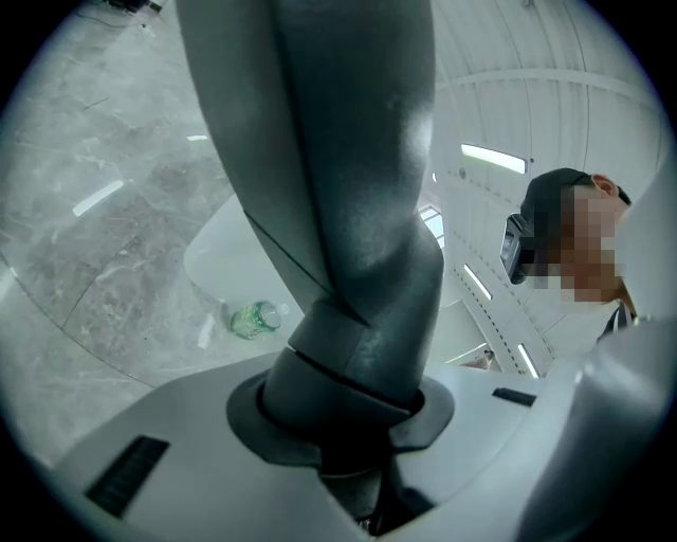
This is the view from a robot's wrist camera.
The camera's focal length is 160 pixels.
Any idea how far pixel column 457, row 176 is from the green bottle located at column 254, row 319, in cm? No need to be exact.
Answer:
442
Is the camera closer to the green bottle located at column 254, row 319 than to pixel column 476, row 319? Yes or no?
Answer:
Yes.
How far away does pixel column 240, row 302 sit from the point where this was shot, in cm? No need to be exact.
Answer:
46
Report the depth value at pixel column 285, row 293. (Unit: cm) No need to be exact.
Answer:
45
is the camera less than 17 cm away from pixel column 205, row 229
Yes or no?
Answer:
No.
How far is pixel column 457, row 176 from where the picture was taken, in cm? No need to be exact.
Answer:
285
